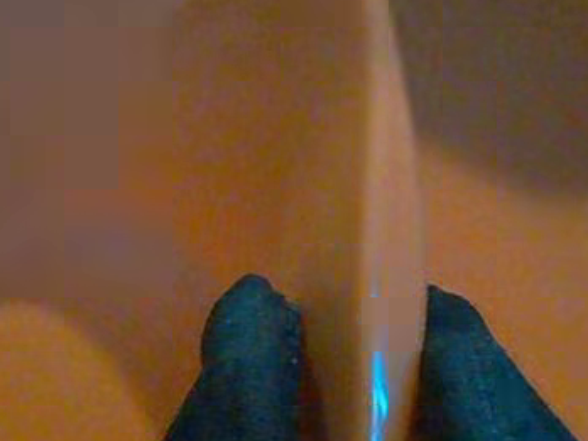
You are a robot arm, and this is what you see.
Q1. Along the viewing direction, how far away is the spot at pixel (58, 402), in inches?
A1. Looking through the camera, the spot at pixel (58, 402) is about 5.9 in away.

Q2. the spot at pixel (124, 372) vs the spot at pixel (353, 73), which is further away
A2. Of the spot at pixel (124, 372) and the spot at pixel (353, 73), the one with the larger depth is the spot at pixel (124, 372).

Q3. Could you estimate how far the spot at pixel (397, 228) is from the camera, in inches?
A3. In this image, the depth of the spot at pixel (397, 228) is roughly 3.2 in.

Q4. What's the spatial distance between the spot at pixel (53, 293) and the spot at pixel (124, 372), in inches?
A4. The spot at pixel (53, 293) and the spot at pixel (124, 372) sit about 1.2 in from each other.

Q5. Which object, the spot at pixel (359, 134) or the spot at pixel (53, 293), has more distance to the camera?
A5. Of the spot at pixel (359, 134) and the spot at pixel (53, 293), the one with the larger depth is the spot at pixel (53, 293).

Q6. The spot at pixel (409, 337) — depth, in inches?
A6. In camera coordinates, the spot at pixel (409, 337) has a depth of 3.0 in.

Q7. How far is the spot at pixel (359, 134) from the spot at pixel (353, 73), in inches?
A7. The segment joining the spot at pixel (359, 134) and the spot at pixel (353, 73) has a length of 0.4 in.

